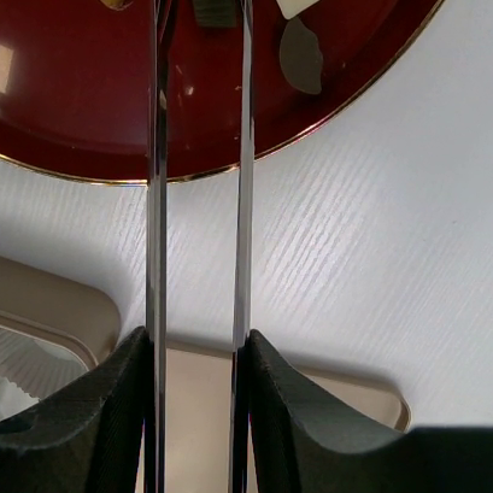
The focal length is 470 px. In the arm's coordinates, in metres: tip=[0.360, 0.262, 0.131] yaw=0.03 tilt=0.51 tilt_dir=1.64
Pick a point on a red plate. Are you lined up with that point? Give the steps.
Red plate: at (30, 75)
Going straight down, the gripper lands at: (206, 237)
Offset right in the picture ≈ -0.083 m
Offset up in the picture ≈ 0.080 m
Picture right, in the arm's axes = (cos(yaw), sin(yaw)) = (cos(0.03), sin(0.03)) = (1.000, 0.030)
Picture up, in the arm's axes = (-sin(yaw), cos(yaw)) = (-0.030, 1.000)
Move = offset right · picture right + offset up · picture up = -0.083 · (1.000, 0.030) + 0.080 · (-0.030, 1.000) = (-0.085, 0.078) m
Target = tip + move = (0.360, 0.262) + (-0.085, 0.078) = (0.275, 0.340) m
Length of the move = √((-0.085)² + 0.078²) = 0.115 m
Lined up (within 0.02 m)? 0.115 ≥ 0.02, so no
